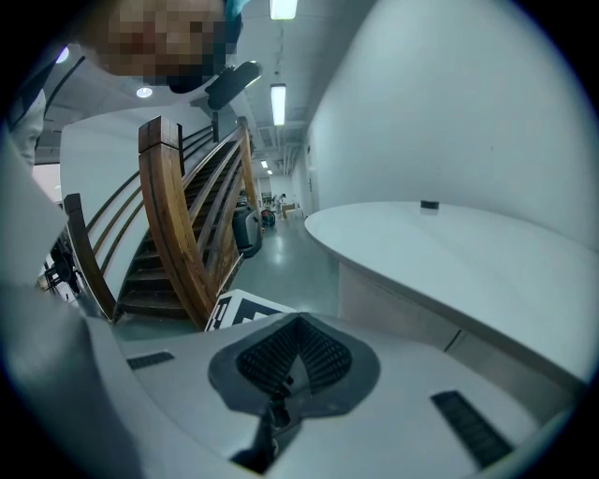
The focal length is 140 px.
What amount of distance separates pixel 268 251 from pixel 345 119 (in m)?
1.88

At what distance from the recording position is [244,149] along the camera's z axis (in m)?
2.00

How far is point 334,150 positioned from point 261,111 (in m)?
1.85

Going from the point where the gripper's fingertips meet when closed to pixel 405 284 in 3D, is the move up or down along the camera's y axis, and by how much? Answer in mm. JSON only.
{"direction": "up", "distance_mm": 27}

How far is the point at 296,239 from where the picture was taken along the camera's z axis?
249.7cm

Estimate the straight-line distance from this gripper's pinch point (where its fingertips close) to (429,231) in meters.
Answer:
0.19

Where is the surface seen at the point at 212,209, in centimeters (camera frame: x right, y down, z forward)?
(-67.9, -26.0, 100.6)

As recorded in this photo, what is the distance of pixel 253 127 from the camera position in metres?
2.33

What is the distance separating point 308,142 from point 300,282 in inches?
107.81

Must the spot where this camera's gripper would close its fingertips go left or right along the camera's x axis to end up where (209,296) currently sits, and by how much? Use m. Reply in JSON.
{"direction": "left", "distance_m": 0.515}

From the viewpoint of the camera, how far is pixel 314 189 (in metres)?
2.73

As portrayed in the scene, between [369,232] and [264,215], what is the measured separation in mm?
3513

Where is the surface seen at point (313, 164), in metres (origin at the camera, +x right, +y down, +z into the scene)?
(0.272, -1.521, 2.563)

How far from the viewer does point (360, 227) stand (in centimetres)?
18.3

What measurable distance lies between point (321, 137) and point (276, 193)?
124.40 inches

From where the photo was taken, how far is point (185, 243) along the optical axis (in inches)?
22.98

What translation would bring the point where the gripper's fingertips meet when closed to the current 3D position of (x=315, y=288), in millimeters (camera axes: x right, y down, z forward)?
(153, 354, 1090)

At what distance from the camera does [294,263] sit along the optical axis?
1.67 m

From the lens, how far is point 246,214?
1.79 m

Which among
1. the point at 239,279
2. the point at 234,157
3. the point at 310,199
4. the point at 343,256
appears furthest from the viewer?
the point at 310,199

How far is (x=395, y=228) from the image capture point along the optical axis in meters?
0.17

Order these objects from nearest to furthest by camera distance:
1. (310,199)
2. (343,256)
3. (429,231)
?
(343,256), (429,231), (310,199)

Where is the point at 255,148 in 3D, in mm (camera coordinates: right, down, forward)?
(-1162, -2530, 3339)

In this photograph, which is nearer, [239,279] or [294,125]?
[239,279]

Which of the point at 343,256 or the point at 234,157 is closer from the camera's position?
the point at 343,256

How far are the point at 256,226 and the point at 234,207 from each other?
501mm

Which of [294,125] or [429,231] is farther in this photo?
[294,125]
